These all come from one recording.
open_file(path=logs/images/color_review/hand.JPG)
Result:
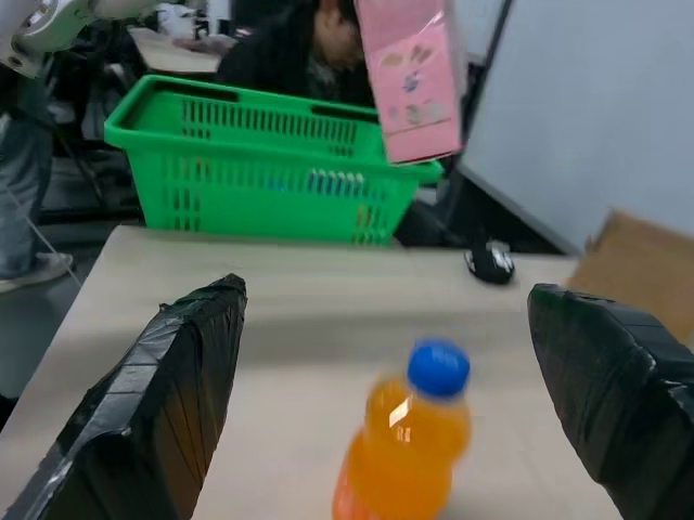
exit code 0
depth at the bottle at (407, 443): 0.199 m.
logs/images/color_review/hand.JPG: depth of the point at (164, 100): 0.651 m.
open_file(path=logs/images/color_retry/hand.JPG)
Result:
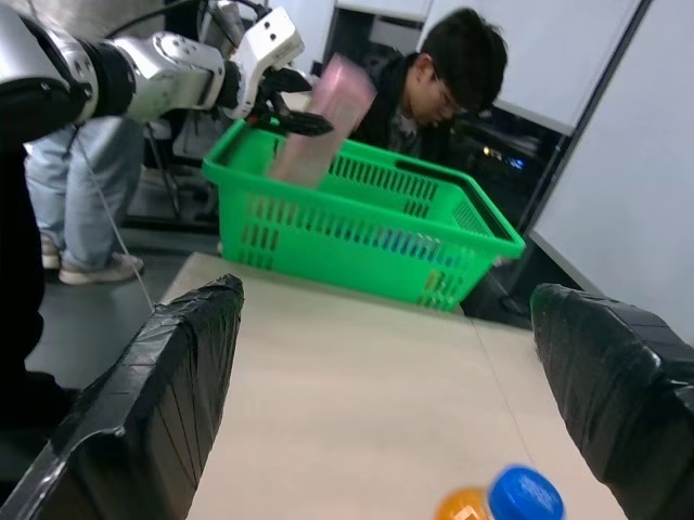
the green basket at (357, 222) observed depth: 0.523 m.
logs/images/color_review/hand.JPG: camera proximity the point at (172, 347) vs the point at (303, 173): The point at (172, 347).
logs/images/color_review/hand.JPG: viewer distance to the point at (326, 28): 1.054 m.
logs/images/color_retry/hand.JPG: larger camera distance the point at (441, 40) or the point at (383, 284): The point at (441, 40).
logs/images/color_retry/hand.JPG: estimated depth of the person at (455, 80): 0.963 m.
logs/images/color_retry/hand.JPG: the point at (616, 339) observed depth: 0.071 m.
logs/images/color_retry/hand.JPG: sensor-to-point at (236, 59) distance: 0.458 m.
